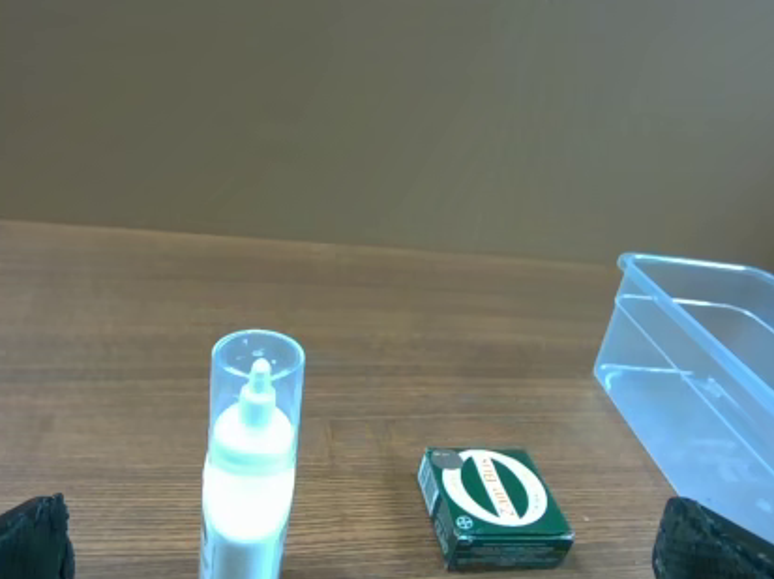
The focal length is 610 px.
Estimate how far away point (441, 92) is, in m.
0.574
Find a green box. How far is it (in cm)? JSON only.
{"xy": [501, 525], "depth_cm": 29.9}
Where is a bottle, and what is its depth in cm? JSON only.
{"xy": [225, 576], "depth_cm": 19.0}
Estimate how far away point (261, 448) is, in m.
0.179
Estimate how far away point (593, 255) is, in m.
0.698
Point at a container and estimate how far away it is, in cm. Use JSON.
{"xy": [729, 358], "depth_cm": 32.9}
